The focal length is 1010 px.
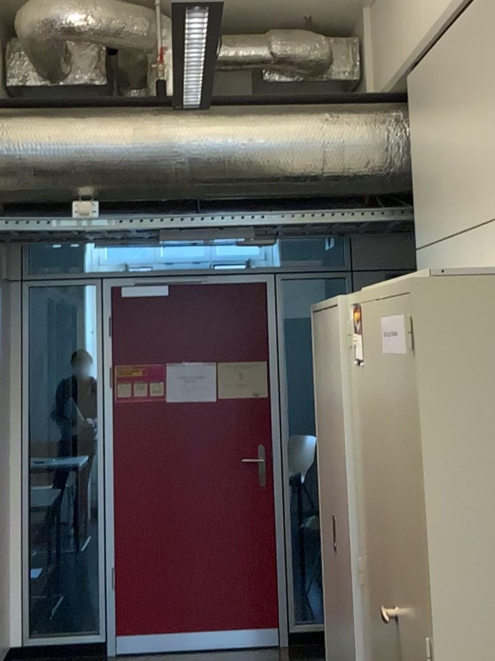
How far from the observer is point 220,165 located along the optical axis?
15.8 feet

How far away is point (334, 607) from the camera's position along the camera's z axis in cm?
427

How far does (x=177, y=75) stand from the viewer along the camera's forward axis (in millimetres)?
3276

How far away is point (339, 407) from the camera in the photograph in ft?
13.6

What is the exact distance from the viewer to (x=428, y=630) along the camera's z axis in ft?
8.72

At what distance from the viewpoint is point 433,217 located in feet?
15.0

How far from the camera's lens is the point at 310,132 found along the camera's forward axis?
479 cm

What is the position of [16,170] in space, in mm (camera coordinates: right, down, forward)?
(-1119, -772, 4839)

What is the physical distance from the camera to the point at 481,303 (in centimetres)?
262

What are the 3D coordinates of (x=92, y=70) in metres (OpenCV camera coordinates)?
(-0.74, -1.23, 4.71)

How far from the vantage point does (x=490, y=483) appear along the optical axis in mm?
2618
